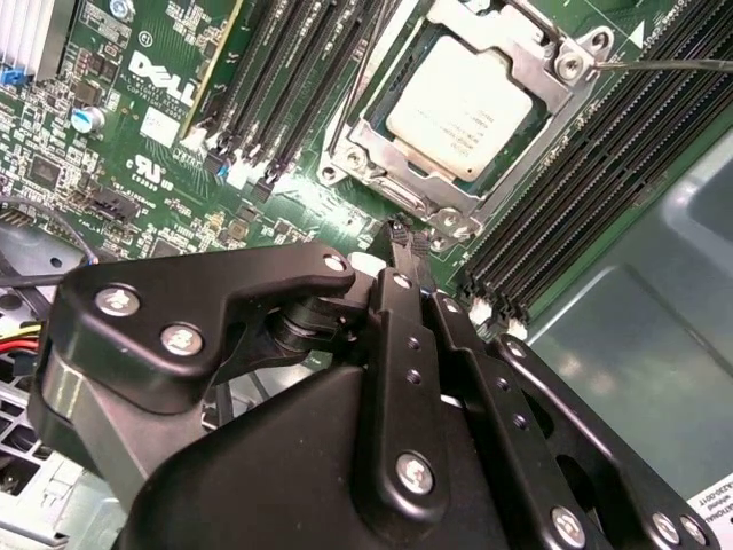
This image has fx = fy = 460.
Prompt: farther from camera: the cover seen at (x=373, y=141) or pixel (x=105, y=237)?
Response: pixel (x=105, y=237)

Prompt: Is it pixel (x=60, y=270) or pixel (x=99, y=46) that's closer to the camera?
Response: pixel (x=99, y=46)

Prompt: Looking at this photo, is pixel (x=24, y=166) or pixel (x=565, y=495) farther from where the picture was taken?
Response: pixel (x=24, y=166)

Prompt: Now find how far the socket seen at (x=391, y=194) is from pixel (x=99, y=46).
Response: 0.122 metres

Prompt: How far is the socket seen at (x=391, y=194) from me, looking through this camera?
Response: 0.183 metres

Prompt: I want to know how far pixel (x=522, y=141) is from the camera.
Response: 0.176 metres

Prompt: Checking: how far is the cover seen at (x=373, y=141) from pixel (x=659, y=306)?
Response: 0.120 metres

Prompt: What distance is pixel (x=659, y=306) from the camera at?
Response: 0.162 metres

